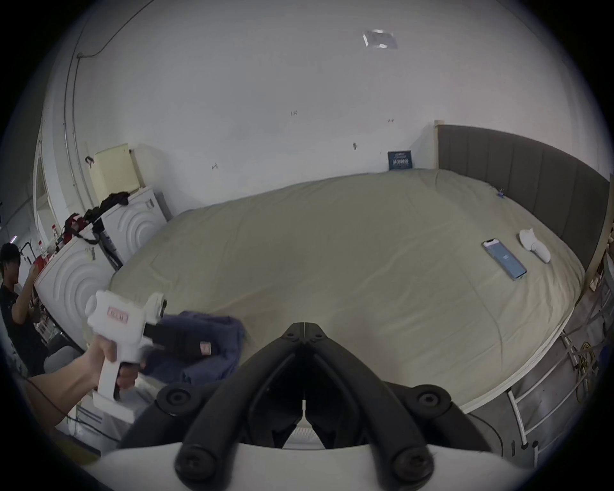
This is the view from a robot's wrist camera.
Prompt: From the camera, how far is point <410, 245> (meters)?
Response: About 0.39 meters from the camera.

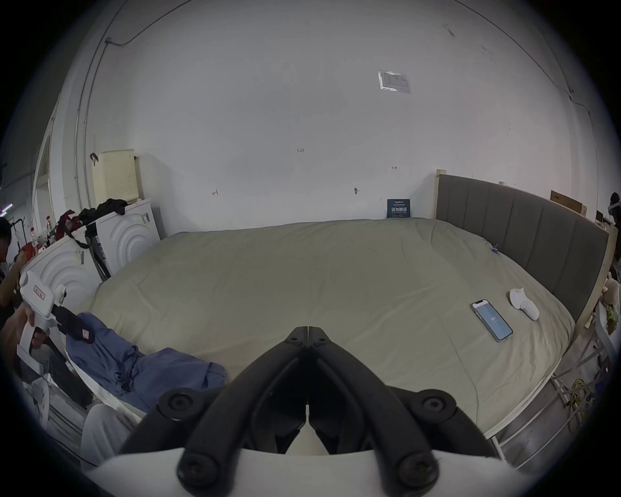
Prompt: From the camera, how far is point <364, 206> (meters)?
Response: About 1.16 meters from the camera.

